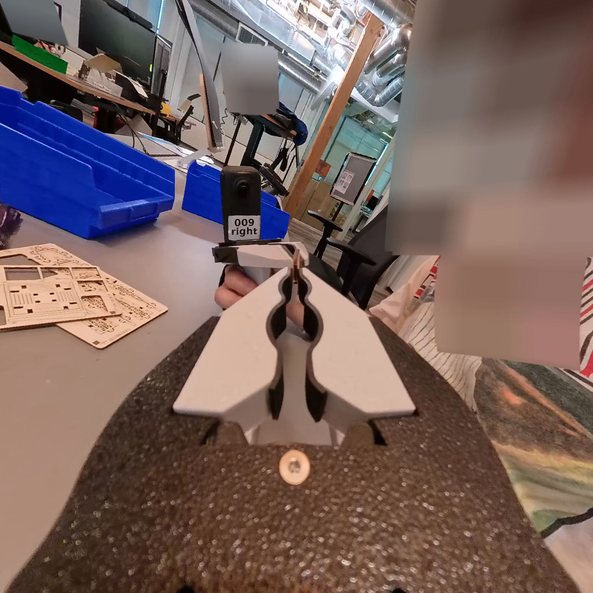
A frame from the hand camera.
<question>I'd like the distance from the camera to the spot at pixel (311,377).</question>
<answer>0.073 m.</answer>
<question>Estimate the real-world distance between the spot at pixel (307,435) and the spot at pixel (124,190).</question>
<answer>0.548 m.</answer>
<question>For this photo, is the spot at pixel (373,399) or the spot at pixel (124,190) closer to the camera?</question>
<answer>The spot at pixel (373,399).</answer>
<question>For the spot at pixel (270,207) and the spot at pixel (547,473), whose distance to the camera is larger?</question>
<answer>The spot at pixel (270,207).</answer>
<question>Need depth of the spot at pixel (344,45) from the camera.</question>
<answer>3.878 m.</answer>
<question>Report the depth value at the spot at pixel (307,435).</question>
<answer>0.247 m.</answer>
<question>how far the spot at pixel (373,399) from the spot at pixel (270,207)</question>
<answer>0.673 m.</answer>
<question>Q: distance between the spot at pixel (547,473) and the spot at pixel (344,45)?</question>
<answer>5.512 m.</answer>
